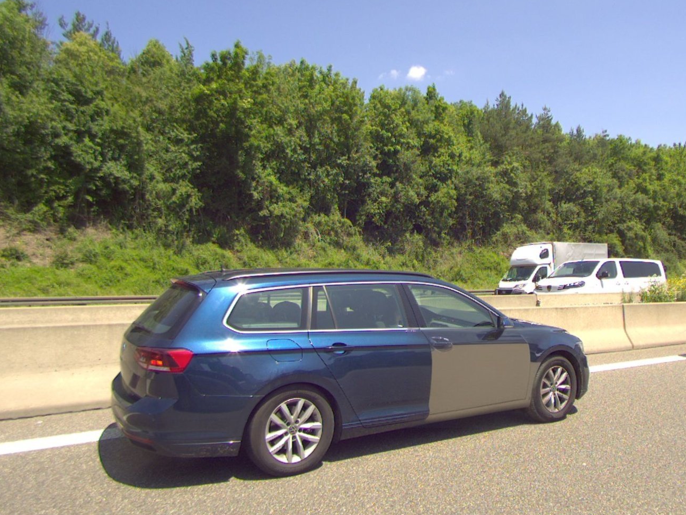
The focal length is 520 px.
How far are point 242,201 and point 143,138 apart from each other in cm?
735

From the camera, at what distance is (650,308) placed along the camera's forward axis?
10.2 metres

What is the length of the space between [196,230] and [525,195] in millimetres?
32621

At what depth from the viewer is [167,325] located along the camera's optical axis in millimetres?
3641

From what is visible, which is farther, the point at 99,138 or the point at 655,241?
the point at 655,241

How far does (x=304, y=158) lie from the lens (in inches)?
1629

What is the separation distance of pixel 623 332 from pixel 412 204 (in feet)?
126

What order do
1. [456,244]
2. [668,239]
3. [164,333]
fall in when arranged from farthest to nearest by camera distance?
[668,239] > [456,244] > [164,333]

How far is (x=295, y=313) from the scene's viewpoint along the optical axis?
384 cm

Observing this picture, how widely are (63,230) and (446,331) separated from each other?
105 feet

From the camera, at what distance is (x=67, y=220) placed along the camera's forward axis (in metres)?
32.1

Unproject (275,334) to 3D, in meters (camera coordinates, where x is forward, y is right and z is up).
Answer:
(3.68, -0.47, -0.52)

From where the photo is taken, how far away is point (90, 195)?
109ft

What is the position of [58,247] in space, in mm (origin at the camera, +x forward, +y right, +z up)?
(29566, -15519, 514)

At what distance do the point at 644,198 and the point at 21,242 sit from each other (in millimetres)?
57612

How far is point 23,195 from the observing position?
1247 inches

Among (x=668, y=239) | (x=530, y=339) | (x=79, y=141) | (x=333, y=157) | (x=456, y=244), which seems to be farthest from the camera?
(x=668, y=239)

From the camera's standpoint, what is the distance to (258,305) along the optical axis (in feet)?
15.3

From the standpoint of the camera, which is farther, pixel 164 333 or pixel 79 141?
pixel 79 141

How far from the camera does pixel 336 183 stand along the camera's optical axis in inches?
1622

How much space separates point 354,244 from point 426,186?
32.4ft

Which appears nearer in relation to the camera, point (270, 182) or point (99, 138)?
point (99, 138)

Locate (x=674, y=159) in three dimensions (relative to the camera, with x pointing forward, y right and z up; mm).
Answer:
(67772, 44539, 12653)
